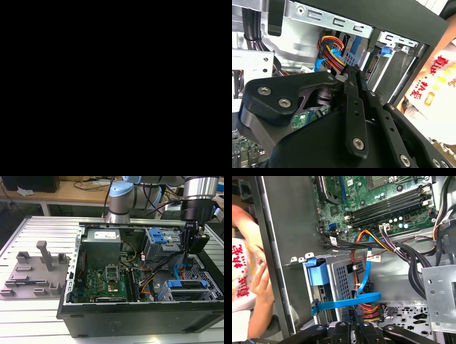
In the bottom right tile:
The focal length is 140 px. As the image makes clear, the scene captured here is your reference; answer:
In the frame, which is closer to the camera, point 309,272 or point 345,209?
point 309,272

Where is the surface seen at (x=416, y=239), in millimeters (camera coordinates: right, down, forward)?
(137, -40, 256)

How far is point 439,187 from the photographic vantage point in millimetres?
231

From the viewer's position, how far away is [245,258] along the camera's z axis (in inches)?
24.80

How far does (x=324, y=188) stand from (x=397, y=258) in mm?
198

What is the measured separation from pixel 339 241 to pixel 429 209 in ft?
0.54

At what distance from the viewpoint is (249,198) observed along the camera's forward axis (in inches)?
67.27

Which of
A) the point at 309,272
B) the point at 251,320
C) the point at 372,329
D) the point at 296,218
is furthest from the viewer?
the point at 251,320

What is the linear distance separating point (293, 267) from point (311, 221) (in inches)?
5.04

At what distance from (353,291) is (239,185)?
7.158 feet

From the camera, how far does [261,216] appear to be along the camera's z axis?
217mm

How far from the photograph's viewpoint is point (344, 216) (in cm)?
30.1

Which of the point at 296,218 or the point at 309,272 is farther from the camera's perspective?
the point at 296,218

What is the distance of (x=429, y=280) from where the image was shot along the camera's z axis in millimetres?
125

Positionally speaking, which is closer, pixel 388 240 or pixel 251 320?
pixel 388 240

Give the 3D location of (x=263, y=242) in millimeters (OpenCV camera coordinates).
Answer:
(-129, -31, 223)

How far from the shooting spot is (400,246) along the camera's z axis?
0.720 ft

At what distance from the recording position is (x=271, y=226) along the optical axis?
0.22m

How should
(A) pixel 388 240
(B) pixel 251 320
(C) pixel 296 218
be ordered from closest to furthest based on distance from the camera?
1. (A) pixel 388 240
2. (C) pixel 296 218
3. (B) pixel 251 320

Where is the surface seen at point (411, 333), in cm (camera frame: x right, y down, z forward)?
(4.9, 5.1, 9.7)

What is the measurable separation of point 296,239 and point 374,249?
15.4cm

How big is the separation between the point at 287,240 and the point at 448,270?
23.4cm

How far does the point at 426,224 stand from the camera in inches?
9.52
